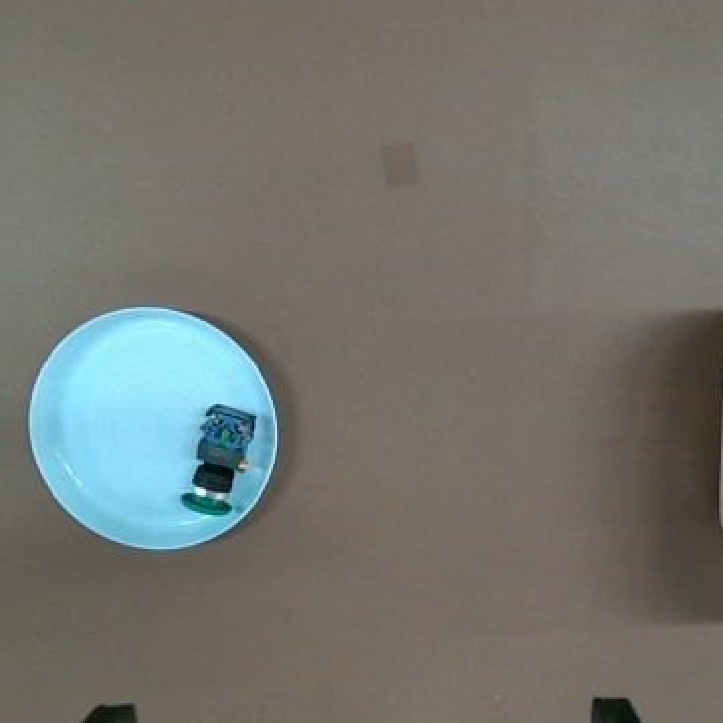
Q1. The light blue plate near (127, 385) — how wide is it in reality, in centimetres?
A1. Probably around 18.3 centimetres.

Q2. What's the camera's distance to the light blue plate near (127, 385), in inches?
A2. The camera is 22.9 inches from the light blue plate near (127, 385).

